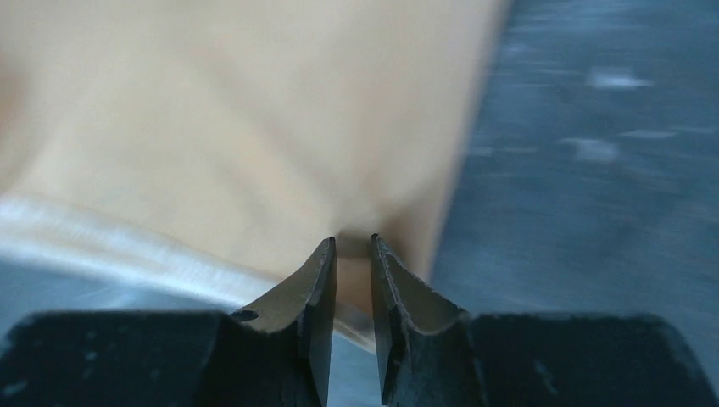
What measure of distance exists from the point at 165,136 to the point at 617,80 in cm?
17.4

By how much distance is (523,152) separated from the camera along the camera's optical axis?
0.449 feet

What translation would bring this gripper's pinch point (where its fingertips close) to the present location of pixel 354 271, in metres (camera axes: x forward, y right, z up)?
(0.006, 0.000, -0.012)

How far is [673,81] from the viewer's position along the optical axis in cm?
12.5

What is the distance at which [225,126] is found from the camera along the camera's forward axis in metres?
0.15

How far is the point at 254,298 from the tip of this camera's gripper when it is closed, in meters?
0.06

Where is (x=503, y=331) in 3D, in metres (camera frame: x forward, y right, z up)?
(0.035, 0.014, -0.012)

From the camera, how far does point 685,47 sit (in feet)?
0.40

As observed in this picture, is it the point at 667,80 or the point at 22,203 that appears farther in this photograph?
the point at 22,203

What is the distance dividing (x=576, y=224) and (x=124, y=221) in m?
0.19

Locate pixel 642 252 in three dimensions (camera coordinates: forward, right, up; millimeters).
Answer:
(140, 110, -18)

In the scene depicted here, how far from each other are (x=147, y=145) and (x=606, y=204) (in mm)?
186

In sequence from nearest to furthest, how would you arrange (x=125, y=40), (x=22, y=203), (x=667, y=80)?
(x=667, y=80) → (x=125, y=40) → (x=22, y=203)

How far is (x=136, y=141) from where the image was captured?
155 millimetres

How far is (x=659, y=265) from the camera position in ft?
0.46

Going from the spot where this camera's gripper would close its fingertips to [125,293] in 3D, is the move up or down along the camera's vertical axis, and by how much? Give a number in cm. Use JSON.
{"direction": "down", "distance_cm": 2.6}

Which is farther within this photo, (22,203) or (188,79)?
(22,203)

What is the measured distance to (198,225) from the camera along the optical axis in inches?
6.36

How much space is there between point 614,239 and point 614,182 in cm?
2.2

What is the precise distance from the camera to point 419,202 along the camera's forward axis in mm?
146

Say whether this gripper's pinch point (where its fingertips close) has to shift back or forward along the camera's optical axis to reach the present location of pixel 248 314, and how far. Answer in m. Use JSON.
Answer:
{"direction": "back", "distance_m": 0.074}

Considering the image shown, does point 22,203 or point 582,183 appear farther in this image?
point 22,203

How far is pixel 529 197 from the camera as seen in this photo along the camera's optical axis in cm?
14.1

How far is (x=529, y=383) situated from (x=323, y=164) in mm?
124

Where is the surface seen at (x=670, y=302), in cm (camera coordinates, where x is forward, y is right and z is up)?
(14.3, 12.3, -3.8)

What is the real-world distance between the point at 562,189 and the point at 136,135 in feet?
0.57

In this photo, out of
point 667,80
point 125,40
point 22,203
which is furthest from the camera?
point 22,203
